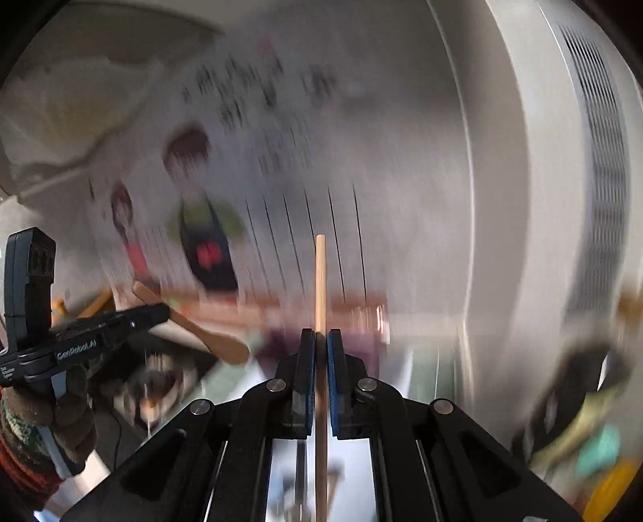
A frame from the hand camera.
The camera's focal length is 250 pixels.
Which sits in front relative to the camera, the chopstick seen at (x=320, y=281) or point (x=344, y=356)? Answer: point (x=344, y=356)
What distance is there between point (x=344, y=356) and the chopstick seen at (x=320, y=281), in cm? Answer: 5.5 centimetres
How far away from the viewer does point (x=473, y=283) sit, in cm? Answer: 34.3 centimetres
